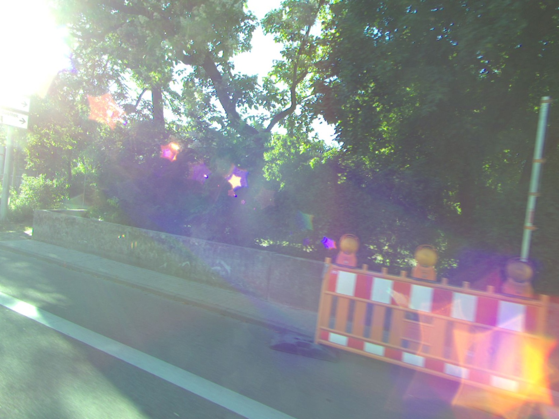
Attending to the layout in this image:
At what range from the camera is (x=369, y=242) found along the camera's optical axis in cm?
662

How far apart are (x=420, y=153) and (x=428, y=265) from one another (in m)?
5.07

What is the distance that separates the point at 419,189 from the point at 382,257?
1.41m

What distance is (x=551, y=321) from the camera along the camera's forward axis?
11.6 feet

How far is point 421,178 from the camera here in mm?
6410

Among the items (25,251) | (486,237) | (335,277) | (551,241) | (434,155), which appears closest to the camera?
(335,277)

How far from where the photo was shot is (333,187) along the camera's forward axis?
22.9ft

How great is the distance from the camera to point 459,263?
6.82 m

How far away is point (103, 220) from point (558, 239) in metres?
9.68

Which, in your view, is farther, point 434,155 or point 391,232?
point 434,155

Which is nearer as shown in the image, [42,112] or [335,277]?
[335,277]

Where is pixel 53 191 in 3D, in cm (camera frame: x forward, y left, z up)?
(1357, 909, 70)

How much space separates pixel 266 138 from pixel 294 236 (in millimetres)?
2732

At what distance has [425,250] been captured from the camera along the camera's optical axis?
22.1ft

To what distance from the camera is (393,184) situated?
663 centimetres

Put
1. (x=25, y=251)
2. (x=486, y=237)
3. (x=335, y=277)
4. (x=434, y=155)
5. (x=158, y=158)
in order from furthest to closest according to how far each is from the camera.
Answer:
(x=158, y=158) > (x=25, y=251) > (x=434, y=155) > (x=486, y=237) > (x=335, y=277)

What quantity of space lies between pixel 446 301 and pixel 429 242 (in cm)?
349

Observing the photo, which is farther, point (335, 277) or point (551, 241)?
point (551, 241)

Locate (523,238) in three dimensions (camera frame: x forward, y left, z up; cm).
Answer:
(550, -378, -44)

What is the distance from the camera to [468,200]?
7904 mm

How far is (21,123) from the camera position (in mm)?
11496

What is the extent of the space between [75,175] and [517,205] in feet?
130

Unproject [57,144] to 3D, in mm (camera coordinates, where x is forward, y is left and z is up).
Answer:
(14784, 9740, 2762)
